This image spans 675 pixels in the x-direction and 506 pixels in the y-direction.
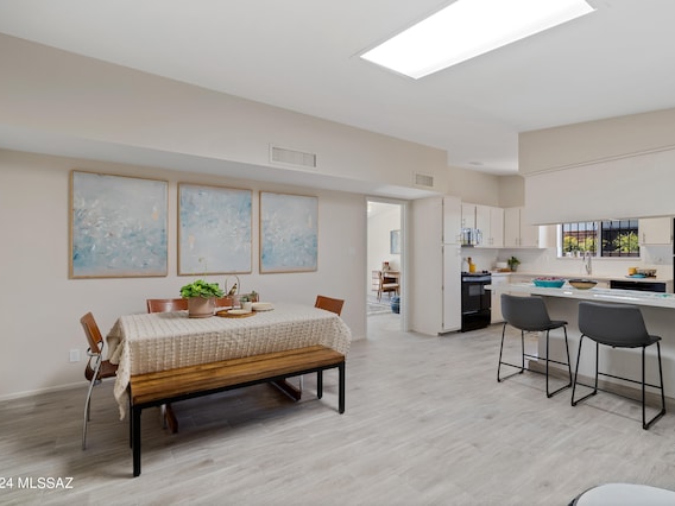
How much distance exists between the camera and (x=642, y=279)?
5291 mm

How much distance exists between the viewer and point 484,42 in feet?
8.66

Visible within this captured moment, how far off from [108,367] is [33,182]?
1.94 m

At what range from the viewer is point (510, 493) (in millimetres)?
2032

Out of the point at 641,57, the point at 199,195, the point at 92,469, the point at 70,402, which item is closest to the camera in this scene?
the point at 92,469

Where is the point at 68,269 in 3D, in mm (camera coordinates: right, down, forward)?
(-2517, 150, 3618)

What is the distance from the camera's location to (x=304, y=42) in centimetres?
272

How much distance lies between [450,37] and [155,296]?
3.65 metres

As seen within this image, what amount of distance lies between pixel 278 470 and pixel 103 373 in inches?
55.8

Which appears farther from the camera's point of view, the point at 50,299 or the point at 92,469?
the point at 50,299

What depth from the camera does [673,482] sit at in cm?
208

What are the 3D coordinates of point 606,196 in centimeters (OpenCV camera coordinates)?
(294, -62, 400)

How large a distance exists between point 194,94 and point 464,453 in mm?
3685

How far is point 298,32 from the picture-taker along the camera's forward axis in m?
2.61

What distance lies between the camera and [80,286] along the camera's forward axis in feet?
12.1

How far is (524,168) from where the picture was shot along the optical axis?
4641 millimetres

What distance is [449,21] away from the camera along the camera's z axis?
96.0 inches

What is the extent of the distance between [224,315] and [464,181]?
17.7 feet

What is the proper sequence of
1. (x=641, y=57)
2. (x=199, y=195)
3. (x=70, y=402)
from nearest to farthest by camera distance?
(x=641, y=57) < (x=70, y=402) < (x=199, y=195)

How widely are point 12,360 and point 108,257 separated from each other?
3.81ft

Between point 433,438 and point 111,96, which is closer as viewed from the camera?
point 433,438

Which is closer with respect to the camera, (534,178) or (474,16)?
(474,16)

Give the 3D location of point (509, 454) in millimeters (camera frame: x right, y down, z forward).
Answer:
(1125, 1317, 2422)
